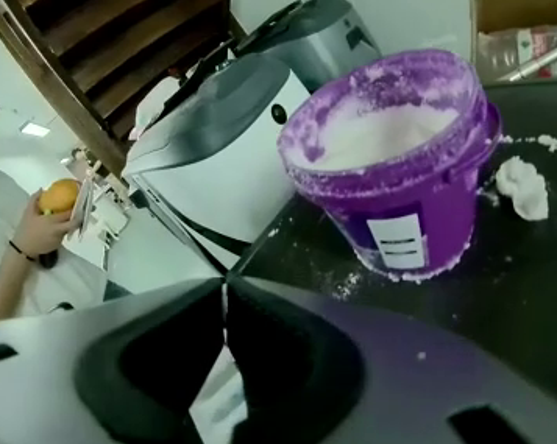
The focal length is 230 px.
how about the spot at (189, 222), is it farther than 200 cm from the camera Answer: no
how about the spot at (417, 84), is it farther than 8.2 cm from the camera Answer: yes
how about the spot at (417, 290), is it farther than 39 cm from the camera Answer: no
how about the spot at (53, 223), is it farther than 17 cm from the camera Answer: yes
